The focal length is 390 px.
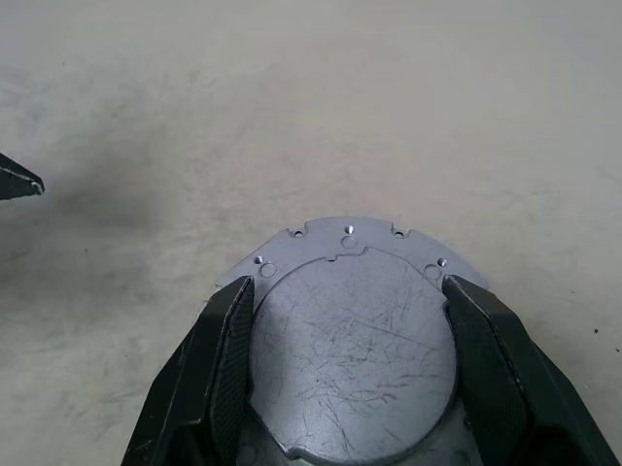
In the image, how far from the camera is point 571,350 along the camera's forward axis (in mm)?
114

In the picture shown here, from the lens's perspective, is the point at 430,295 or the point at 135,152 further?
the point at 135,152

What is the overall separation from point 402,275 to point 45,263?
0.461 feet

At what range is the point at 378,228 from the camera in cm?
11.6

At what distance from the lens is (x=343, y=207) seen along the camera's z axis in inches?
6.28

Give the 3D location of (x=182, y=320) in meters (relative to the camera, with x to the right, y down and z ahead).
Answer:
(-0.043, 0.031, 0.132)

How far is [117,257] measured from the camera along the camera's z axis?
0.498ft

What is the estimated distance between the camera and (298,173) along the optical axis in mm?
174

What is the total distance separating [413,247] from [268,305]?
4.5 centimetres

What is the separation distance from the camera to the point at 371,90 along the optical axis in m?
0.211

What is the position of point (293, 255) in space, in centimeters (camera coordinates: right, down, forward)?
(-0.4, 0.7, 11.2)

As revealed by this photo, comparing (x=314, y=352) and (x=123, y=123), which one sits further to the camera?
(x=123, y=123)

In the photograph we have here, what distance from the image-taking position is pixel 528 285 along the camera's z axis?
12.9 centimetres

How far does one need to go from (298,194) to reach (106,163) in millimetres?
102

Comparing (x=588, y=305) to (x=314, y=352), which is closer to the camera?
(x=314, y=352)

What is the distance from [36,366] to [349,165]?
0.141 metres

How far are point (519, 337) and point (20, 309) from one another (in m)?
0.162

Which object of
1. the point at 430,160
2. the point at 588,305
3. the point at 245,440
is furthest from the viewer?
the point at 430,160

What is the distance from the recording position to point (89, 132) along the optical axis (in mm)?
212

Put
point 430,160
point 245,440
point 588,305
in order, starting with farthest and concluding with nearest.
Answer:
point 430,160 → point 588,305 → point 245,440

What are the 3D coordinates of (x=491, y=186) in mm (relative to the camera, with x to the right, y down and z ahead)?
(77, -19, 159)

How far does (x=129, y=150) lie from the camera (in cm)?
19.7

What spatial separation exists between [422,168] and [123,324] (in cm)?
13.5
